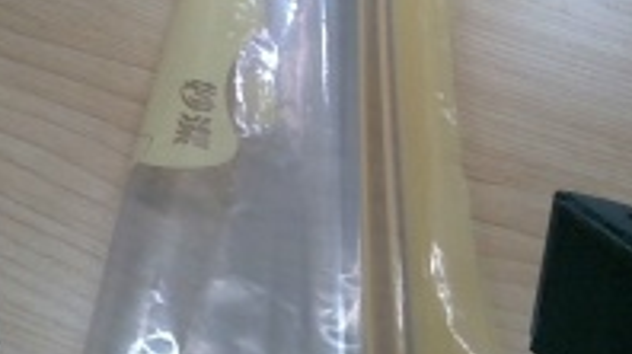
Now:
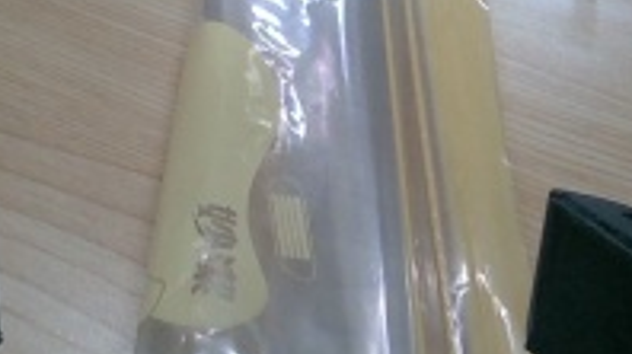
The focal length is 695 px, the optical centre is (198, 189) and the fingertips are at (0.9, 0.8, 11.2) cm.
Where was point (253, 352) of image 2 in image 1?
[225, 202]
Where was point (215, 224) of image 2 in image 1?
[197, 95]
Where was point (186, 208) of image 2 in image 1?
[174, 84]
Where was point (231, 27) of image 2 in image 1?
out of view
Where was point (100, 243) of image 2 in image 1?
[103, 119]
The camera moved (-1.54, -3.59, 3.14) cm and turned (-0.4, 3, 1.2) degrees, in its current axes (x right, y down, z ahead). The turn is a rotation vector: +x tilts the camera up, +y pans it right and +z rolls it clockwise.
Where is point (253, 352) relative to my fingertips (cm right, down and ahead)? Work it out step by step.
In image 1: (225, 202)
Lens distortion: small
With the camera's turn undone = (225, 202) rotated by (0.4, -3, -1.2) degrees = (189, 197)
Shift in y = 197 - 352 = -155 px
Pixels from centre = 197 - 189 = 8 px
Depth = (focal length * move down - pixels from centre * move ahead) / shift = (695 * (-3.59) - 8 * 3.14) / (-155) = (-2495.05 - 25.12) / (-155) = -2520.17 / (-155) = 16.3 cm
Right of the camera = (x - centre x) * depth / focal length = (253 - 198) * 16.3 / 695 = 1.3 cm
Down from the camera = (y - centre y) * depth / focal length = (352 - 189) * 16.3 / 695 = 3.8 cm
From the fingertips = (right, down, depth) - fingertips = (1.3, 3.8, 16.3) - (0.9, 0.8, 11.2) = (0.4, 3.0, 5.1) cm
Between the fingers? no
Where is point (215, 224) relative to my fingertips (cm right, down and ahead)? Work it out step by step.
In image 1: (197, 95)
Lens distortion: small
With the camera's turn undone = (197, 95) rotated by (0.4, -3, -1.2) degrees = (159, 90)
Shift in y = 90 - 224 = -134 px
Pixels from centre = 90 - 189 = -99 px
Depth = (focal length * move down - pixels from centre * move ahead) / shift = (695 * (-3.59) - (-99) * 3.14) / (-134) = (-2495.05 - (-310.86)) / (-134) = -2184.19 / (-134) = 16.3 cm
Right of the camera = (x - centre x) * depth / focal length = (215 - 198) * 16.3 / 695 = 0.4 cm
Down from the camera = (y - centre y) * depth / focal length = (224 - 189) * 16.3 / 695 = 0.8 cm
From the fingertips = (right, down, depth) - fingertips = (0.4, 0.8, 16.3) - (0.9, 0.8, 11.2) = (-0.5, 0.0, 5.1) cm
Between the fingers? no
